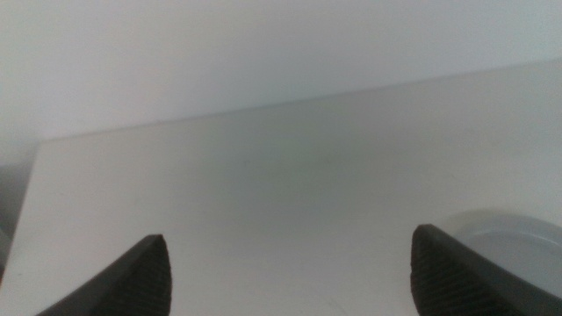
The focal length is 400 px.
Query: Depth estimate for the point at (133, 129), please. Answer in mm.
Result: 613 mm
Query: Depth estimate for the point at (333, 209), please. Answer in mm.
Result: 489 mm
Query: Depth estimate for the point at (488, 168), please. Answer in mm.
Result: 542 mm
